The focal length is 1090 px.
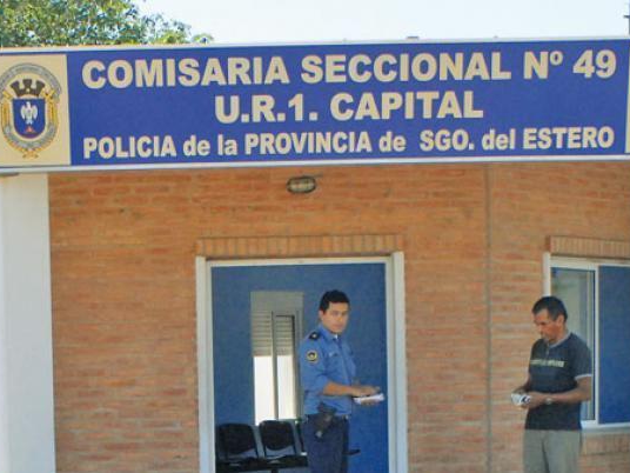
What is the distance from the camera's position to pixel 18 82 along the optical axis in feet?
20.8

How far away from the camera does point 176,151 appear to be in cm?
638

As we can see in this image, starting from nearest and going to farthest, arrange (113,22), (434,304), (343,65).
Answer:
(343,65), (434,304), (113,22)

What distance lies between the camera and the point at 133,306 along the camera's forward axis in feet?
26.1

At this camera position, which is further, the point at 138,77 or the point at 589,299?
the point at 589,299

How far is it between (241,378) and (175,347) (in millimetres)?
1610

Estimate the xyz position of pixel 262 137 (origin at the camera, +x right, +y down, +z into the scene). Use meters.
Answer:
(-0.30, -0.58, 6.35)

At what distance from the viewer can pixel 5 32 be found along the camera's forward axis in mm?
21382

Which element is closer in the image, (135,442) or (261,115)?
(261,115)

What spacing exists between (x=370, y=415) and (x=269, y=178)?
2.12 meters

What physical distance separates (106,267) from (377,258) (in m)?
1.98

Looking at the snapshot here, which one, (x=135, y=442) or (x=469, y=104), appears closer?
(x=469, y=104)

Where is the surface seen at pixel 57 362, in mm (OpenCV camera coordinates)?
(-1867, 915, 7967)

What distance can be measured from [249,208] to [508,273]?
196 centimetres

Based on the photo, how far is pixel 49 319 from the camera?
6929mm

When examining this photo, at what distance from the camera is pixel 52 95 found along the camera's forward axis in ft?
21.0

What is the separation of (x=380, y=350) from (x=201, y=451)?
1.66 metres

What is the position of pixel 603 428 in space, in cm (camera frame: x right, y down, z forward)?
(233, 155, 877)

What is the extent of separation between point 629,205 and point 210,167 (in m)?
4.04

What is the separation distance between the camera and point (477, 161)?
631 centimetres

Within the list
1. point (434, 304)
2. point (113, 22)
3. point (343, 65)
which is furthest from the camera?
point (113, 22)

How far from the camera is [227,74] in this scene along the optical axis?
20.8ft

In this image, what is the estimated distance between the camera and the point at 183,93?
6366 mm
